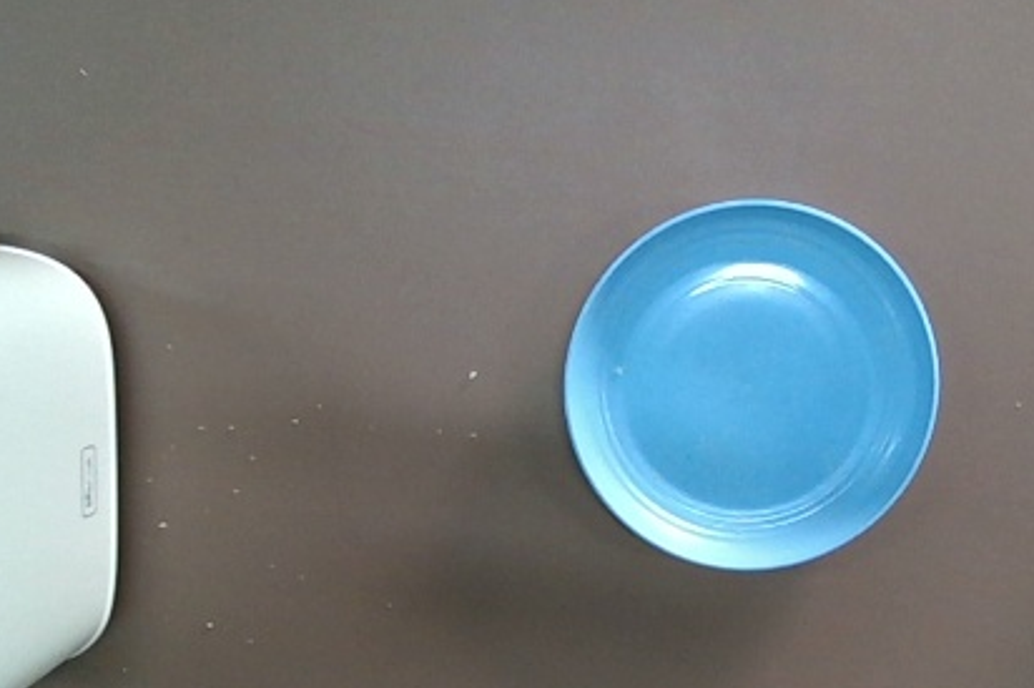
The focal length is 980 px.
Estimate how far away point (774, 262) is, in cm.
52.1
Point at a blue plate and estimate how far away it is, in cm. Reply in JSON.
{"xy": [751, 372], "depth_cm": 53.5}
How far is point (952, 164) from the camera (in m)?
0.520
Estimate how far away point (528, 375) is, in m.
0.541
